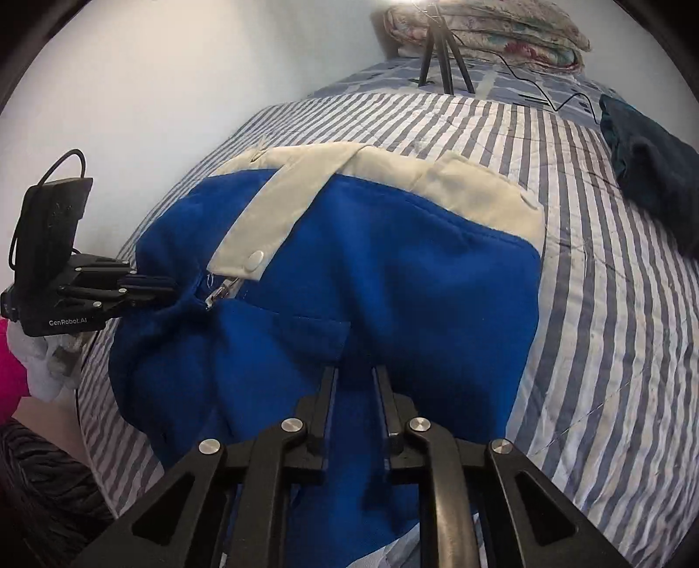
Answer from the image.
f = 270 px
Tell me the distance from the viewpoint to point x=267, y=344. approx. 13.8 cm
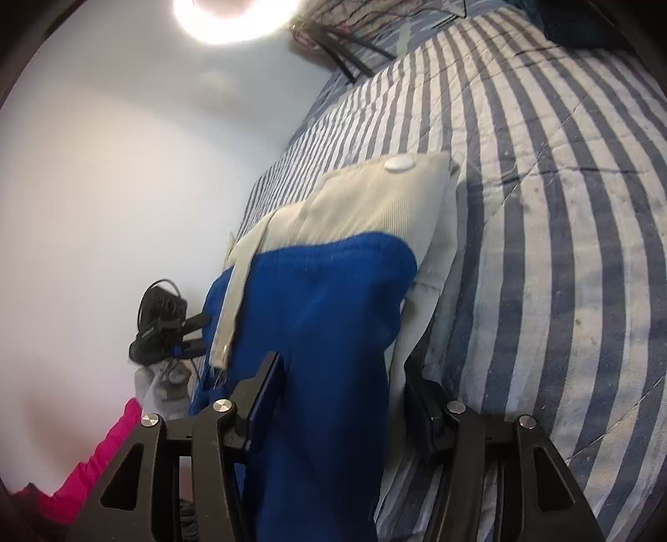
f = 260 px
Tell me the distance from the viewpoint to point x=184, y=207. approx. 59.7 cm
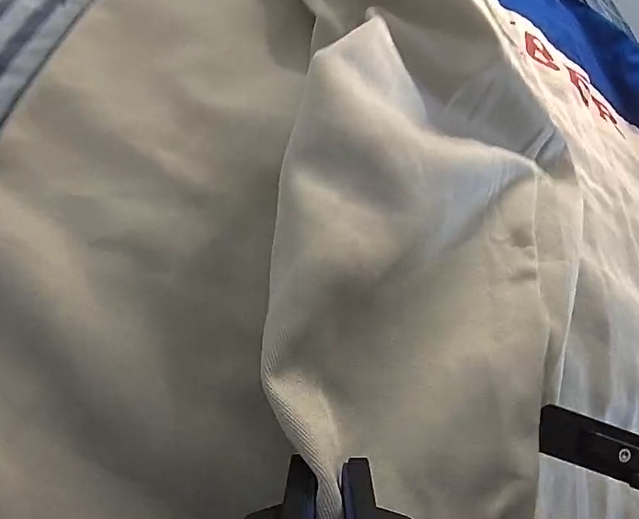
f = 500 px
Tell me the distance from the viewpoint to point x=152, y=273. approx. 15.4 cm
